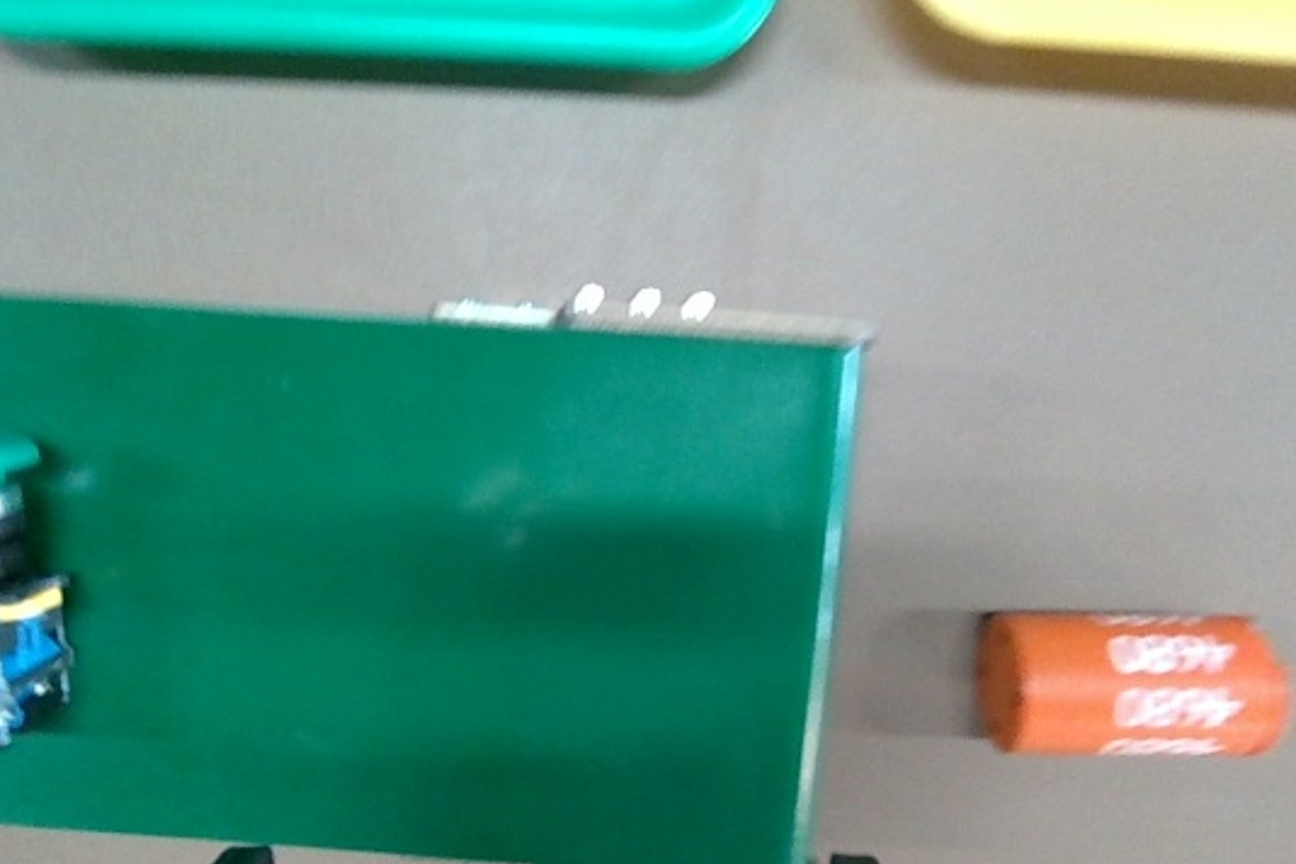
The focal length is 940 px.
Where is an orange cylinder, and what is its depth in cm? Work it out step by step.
Pixel: (1071, 683)
Opposite edges: (1134, 754), (1136, 616)
Apparent size = √((1136 - 1134)² + (754 - 616)²) = 138 px
Physical size ≈ 4.3 cm
Depth = focal length · physical size / apparent size = 940 · 4.3 / 138 = 29.3 cm
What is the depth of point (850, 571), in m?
0.320
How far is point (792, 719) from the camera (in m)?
0.259
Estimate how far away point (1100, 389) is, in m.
0.306
